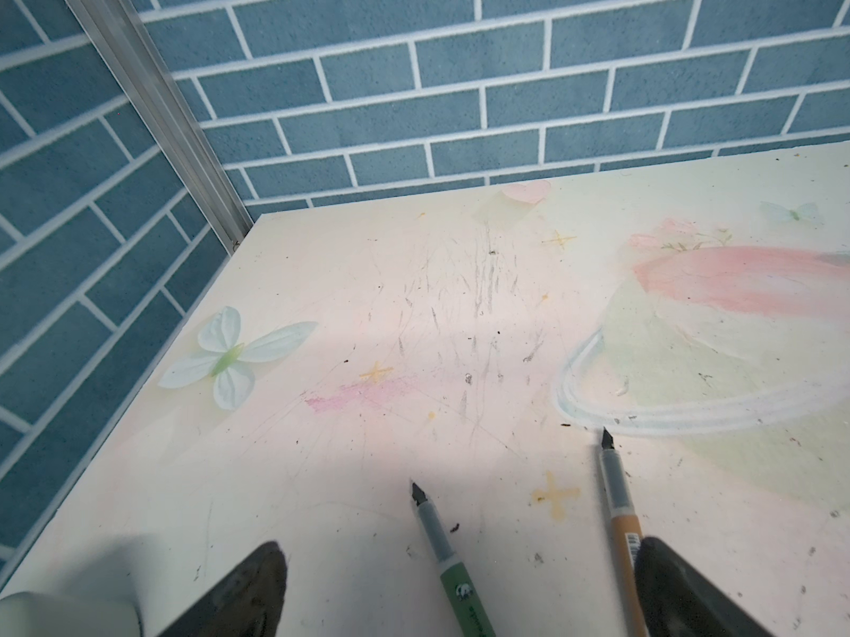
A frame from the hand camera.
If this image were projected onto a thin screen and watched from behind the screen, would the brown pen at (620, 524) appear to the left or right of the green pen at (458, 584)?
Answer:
left
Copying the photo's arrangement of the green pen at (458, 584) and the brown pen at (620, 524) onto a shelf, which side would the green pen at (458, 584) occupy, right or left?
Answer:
left
